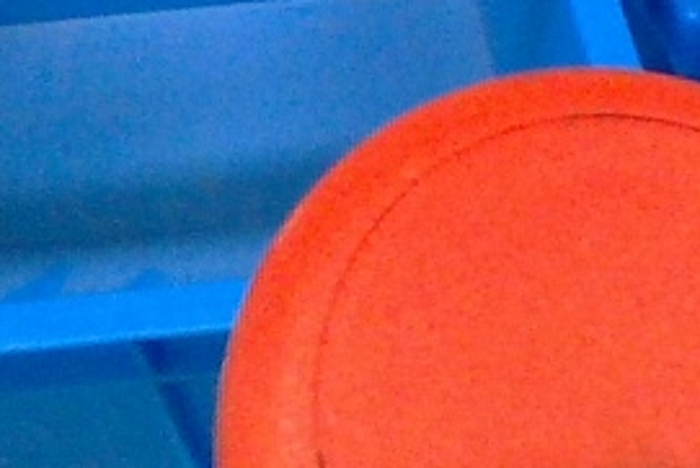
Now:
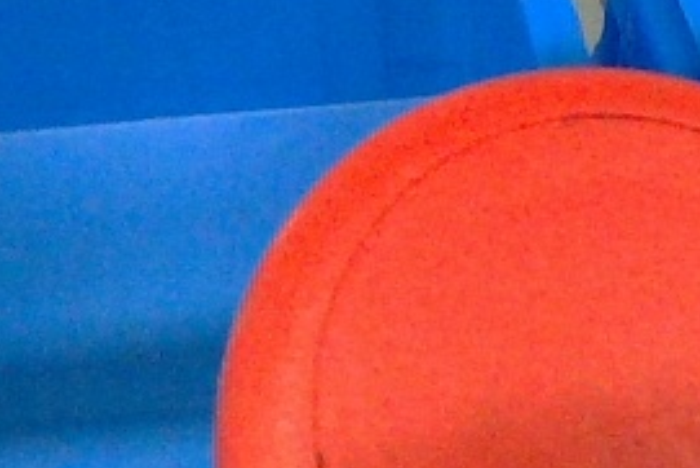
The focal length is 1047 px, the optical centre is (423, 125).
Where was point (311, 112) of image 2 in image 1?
out of view
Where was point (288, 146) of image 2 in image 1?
[326, 25]
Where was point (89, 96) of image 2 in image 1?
out of view
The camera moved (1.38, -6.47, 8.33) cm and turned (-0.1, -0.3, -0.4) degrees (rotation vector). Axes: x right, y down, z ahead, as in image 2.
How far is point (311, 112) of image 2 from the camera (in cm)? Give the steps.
Match in image 1: out of view, so can't triangulate
Depth ≈ 49.2 cm
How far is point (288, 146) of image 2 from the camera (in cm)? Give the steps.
Match in image 1: (326, 25)
Lens distortion: small
Without the rotation = (326, 25) rotated by (0.1, 0.3, 0.4) degrees = (332, 23)
Shift in y = 23 - 146 = -123 px
Pixels from centre = 23 - 125 = -102 px
Depth = (focal length · move down - pixels from centre · move ahead) / shift = (1047 · (-6.47) - (-102) · 8.33) / (-123) = (-6774.09 - (-849.66)) / (-123) = -5924.43 / (-123) = 48.2 cm
